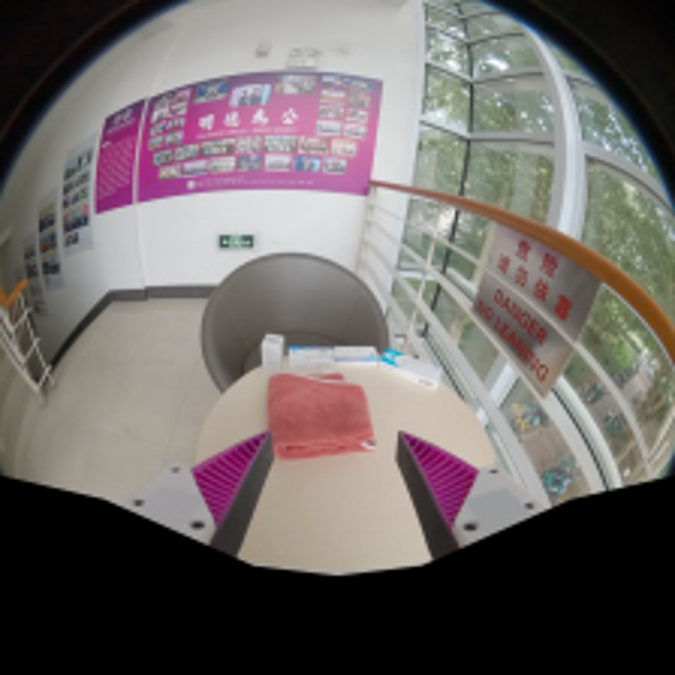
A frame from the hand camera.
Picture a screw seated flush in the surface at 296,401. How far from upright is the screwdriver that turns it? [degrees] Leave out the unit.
2
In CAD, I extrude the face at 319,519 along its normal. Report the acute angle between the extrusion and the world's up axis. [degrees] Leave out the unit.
0
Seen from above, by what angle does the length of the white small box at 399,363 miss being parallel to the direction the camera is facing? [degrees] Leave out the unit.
68
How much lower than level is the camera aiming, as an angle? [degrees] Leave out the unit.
35
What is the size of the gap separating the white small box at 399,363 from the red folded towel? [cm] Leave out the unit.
13.7
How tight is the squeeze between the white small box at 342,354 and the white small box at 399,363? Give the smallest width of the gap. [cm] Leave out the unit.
1.4
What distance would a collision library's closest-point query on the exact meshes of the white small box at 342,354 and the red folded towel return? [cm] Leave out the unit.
8.5
